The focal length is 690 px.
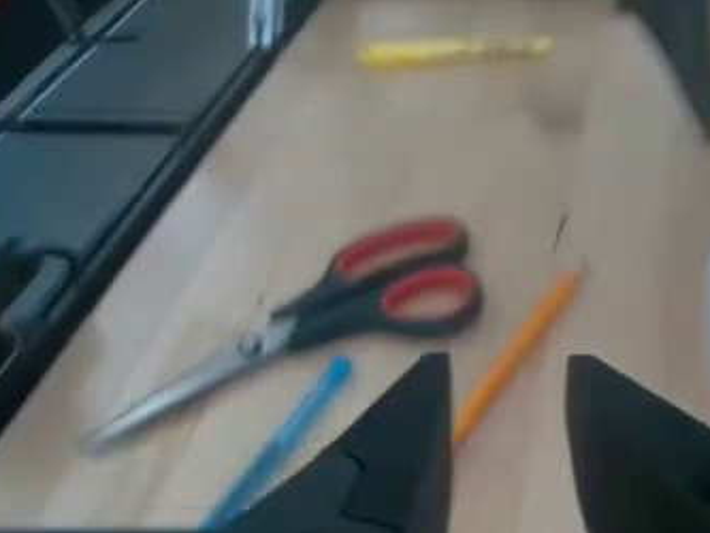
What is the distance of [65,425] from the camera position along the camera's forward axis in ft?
1.094

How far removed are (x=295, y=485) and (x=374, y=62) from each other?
47.5 cm

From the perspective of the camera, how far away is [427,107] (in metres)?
0.455

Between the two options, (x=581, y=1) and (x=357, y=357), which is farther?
(x=581, y=1)

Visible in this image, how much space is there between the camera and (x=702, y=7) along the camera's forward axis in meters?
0.258

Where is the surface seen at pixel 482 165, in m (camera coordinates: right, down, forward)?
(0.075, -0.059, 0.399)

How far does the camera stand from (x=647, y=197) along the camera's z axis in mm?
348

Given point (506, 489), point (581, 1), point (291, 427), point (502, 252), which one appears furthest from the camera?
point (581, 1)

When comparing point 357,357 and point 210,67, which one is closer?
point 357,357

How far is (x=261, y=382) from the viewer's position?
1.063ft

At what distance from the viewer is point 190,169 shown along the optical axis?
1.512 ft

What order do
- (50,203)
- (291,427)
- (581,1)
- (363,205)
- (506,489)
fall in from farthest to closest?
(581,1), (50,203), (363,205), (291,427), (506,489)

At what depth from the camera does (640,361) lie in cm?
28.2

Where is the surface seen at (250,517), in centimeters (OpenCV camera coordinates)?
(-0.9, 2.2, 6.3)

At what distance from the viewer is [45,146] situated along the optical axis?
0.514 metres

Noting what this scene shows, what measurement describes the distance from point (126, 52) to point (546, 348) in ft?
1.509

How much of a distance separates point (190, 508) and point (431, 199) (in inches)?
7.86

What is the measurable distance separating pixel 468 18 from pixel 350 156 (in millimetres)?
185

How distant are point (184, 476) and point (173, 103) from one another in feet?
0.992

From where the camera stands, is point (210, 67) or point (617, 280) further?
point (210, 67)

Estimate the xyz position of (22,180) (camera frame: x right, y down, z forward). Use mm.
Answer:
(-212, -56, 484)

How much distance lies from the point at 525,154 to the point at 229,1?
0.369m

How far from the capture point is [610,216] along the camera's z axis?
13.55 inches
